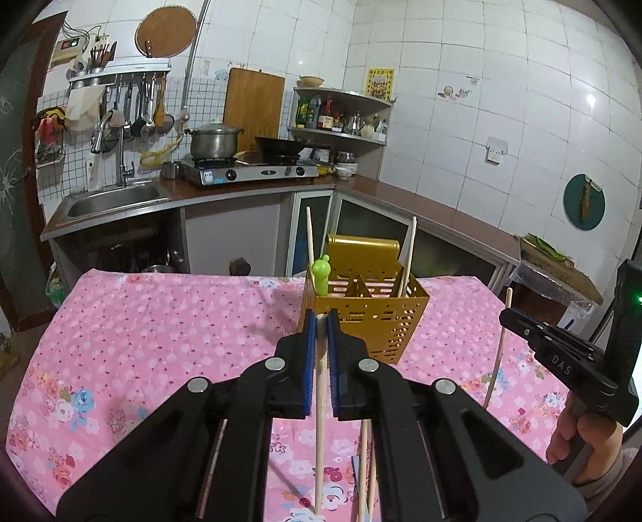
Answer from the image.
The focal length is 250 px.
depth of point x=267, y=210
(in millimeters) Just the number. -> 1266
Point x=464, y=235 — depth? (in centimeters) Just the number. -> 100.4
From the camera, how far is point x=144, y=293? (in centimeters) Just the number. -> 37.3
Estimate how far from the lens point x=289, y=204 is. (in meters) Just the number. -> 1.306
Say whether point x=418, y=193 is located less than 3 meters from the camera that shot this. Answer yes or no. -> Yes.
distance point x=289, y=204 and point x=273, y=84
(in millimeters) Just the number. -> 935
